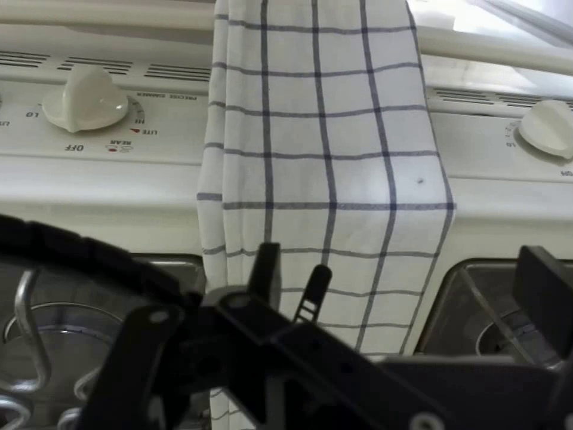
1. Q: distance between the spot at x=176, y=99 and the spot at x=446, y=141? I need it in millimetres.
200 mm
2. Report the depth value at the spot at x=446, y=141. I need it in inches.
12.6 in
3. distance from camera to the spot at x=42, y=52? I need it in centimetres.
34.8 cm
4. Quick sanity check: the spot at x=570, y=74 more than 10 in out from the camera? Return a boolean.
true
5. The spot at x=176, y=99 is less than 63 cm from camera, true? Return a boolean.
true
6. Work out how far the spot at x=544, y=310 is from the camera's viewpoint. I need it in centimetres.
13.6 cm
